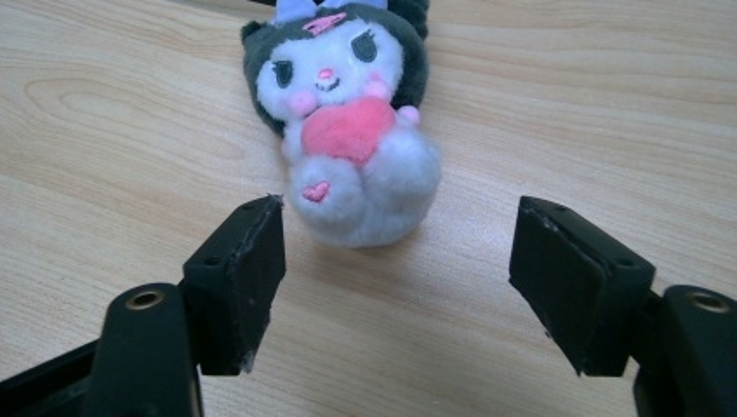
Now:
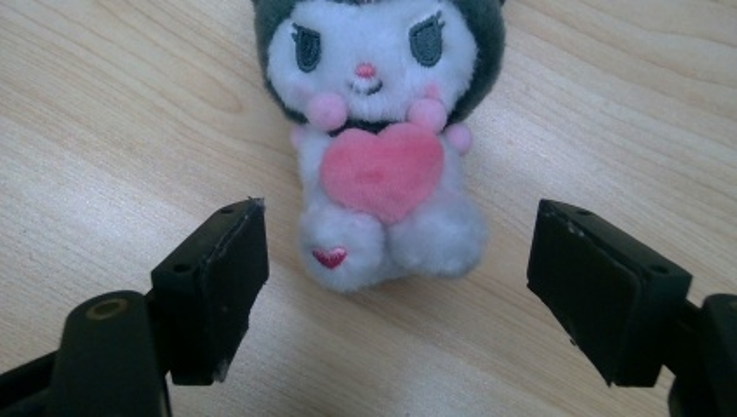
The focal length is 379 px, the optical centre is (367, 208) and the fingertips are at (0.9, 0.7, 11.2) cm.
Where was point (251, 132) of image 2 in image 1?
[252, 170]
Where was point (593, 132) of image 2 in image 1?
[528, 121]
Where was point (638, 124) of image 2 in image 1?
[565, 109]
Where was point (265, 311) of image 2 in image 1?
[277, 316]
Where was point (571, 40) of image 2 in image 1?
[490, 67]
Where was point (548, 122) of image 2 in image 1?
[490, 121]
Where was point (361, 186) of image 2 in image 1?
[332, 133]
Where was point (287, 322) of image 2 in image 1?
[299, 322]
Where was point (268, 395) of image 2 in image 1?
[288, 402]
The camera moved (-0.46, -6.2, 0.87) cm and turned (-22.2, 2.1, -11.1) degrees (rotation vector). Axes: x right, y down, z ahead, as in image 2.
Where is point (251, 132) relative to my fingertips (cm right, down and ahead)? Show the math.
In image 1: (252, 170)
Lens distortion: small
Without the rotation = (252, 170) rotated by (22.2, -2.1, 11.1) degrees = (246, -22)
Parallax in y = -22 - 132 = -154 px
Pixels from centre = -22 - 208 = -230 px
Depth = (focal length · move down - pixels from centre · move ahead) / parallax = (379 · (-6.2) - (-230) · 0.87) / (-154) = (-2349.8 - (-200.1)) / (-154) = -2149.7 / (-154) = 14.0 cm
Right of the camera = (x - centre x) · depth / focal length = (251 - 367) · 14.0 / 379 = -4.3 cm
Down from the camera = (y - centre y) · depth / focal length = (132 - 208) · 14.0 / 379 = -2.8 cm
Offset = (right, down, depth) - fingertips = (-4.3, -2.8, 14.0) - (0.9, 0.7, 11.2) = (-5.2, -3.5, 2.8) cm
Would the fingertips close on that exact spot? no
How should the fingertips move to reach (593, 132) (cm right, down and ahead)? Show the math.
In image 1: (528, 121)
Lens distortion: small
Without the rotation = (528, 121) rotated by (22.2, -2.1, 11.1) degrees = (568, -14)
Parallax in y = -14 - 132 = -146 px
Pixels from centre = -14 - 208 = -222 px
Depth = (focal length · move down - pixels from centre · move ahead) / parallax = (379 · (-6.2) - (-222) · 0.87) / (-146) = (-2349.8 - (-193.14)) / (-146) = -2156.66 / (-146) = 14.8 cm
Right of the camera = (x - centre x) · depth / focal length = (593 - 367) · 14.8 / 379 = 8.8 cm
Down from the camera = (y - centre y) · depth / focal length = (132 - 208) · 14.8 / 379 = -3.0 cm
Offset = (right, down, depth) - fingertips = (8.8, -3.0, 14.8) - (0.9, 0.7, 11.2) = (7.9, -3.7, 3.6) cm
Would the fingertips close on that exact spot? no
